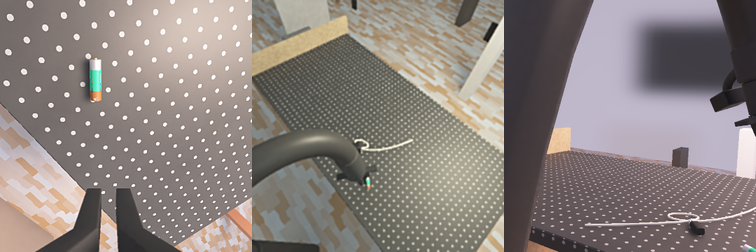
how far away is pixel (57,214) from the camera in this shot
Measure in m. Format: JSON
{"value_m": 1.369}
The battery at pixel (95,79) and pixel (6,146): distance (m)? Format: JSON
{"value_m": 1.102}
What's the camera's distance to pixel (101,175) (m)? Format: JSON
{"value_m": 0.292}
